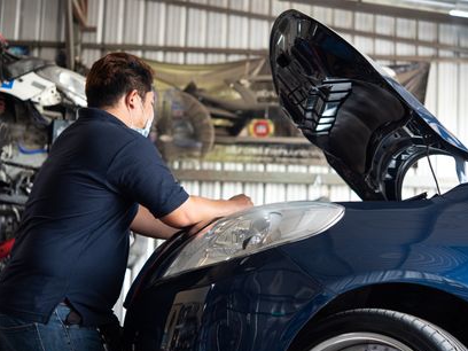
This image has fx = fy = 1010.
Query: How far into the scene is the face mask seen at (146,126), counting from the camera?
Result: 326.9 centimeters
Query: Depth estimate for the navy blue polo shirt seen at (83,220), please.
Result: 292.0 centimeters
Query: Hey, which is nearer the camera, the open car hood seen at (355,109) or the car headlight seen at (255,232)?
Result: the car headlight
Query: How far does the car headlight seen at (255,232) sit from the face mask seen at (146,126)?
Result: 67.1 centimeters
